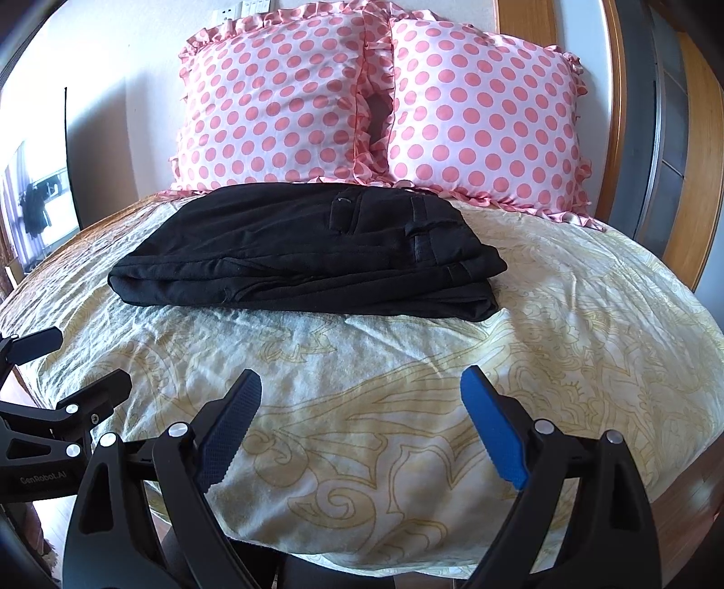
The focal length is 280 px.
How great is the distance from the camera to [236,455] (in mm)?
98

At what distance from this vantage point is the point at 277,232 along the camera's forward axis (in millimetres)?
226

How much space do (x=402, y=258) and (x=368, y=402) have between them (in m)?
0.10

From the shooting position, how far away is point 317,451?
0.11 meters

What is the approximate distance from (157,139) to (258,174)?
1.542ft

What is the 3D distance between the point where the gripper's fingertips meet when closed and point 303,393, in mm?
33

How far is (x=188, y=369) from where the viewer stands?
139 millimetres

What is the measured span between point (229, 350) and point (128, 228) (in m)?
0.45

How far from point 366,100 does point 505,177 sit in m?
0.32

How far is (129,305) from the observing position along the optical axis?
0.19 meters

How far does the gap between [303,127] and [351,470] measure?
51.2cm

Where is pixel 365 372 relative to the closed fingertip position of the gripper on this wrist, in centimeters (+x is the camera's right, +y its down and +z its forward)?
(0.1, 0.5, 1.7)

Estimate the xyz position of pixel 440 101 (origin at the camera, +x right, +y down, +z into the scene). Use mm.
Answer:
(131, -322, 372)

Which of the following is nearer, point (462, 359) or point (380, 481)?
point (380, 481)

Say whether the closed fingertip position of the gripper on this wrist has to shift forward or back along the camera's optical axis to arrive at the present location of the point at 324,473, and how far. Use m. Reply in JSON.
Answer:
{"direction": "back", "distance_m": 0.033}

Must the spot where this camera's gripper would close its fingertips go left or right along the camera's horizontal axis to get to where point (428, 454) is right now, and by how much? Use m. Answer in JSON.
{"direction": "right", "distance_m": 0.028}

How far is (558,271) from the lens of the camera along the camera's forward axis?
237 millimetres

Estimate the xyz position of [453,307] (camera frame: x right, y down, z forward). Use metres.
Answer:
(0.061, 0.008, 0.181)

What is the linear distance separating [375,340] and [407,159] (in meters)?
0.39

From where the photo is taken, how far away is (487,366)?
0.14m

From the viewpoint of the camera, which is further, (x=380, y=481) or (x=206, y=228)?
(x=206, y=228)

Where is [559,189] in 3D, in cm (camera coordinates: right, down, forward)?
(36.0, -19.3, 39.0)

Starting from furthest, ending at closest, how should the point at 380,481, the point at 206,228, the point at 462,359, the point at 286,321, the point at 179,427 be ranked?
the point at 206,228 > the point at 286,321 > the point at 462,359 > the point at 380,481 > the point at 179,427

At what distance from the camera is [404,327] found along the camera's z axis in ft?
0.58

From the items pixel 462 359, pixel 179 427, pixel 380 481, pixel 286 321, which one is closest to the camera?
pixel 179 427

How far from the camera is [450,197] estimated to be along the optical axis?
1.443 ft

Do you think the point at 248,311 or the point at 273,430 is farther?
the point at 248,311
